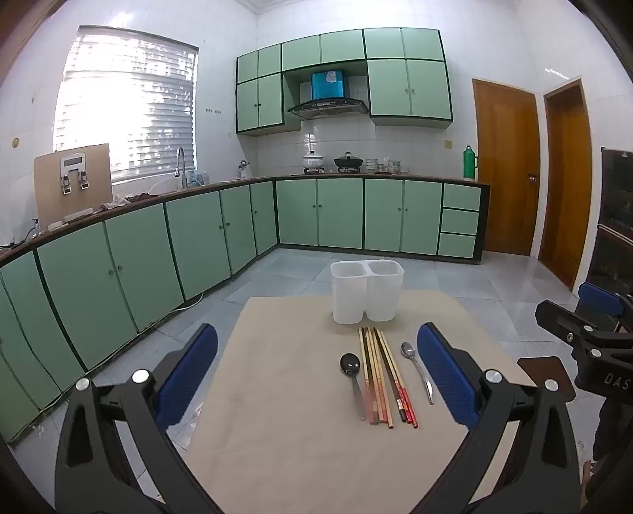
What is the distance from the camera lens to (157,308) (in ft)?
4.05

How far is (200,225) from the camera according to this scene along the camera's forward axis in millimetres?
1526

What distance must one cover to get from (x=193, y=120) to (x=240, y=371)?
2.36 metres

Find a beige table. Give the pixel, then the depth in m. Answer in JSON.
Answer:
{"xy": [293, 427], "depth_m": 0.283}

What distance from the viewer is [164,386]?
6.5 centimetres

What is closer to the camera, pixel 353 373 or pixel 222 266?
pixel 353 373

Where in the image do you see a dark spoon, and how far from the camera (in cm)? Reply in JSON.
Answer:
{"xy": [353, 376], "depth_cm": 37.5}

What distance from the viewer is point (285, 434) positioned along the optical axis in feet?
0.89

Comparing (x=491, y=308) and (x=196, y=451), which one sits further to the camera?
(x=491, y=308)

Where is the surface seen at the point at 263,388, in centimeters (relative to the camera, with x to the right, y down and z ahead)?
(-9.1, 21.3, 35.6)

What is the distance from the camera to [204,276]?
1.61 m

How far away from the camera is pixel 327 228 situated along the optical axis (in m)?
2.42

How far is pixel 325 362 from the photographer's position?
1.349ft

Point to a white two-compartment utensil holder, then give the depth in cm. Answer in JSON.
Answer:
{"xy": [367, 291], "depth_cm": 49.1}

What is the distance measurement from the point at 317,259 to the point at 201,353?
2.20 meters

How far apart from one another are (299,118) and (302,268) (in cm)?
180.3

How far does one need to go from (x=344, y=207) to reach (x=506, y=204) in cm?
192.7

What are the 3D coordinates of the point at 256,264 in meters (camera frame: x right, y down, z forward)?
(-0.585, 0.046, 2.244)

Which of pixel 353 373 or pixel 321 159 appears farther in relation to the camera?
pixel 321 159

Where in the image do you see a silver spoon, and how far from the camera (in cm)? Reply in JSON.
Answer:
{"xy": [416, 368], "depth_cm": 37.7}

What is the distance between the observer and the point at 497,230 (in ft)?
7.43
